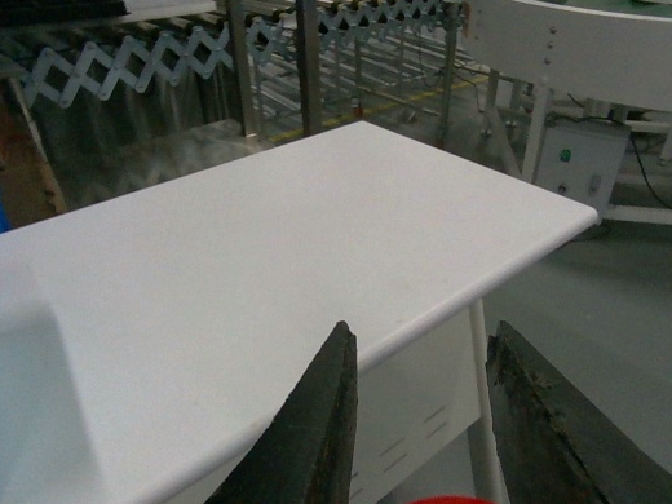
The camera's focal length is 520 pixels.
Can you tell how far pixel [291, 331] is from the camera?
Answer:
approx. 19.8 inches
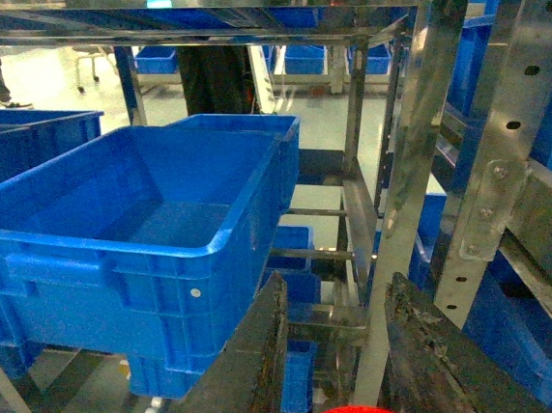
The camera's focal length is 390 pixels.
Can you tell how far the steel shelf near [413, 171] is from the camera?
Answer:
approx. 15.0 inches
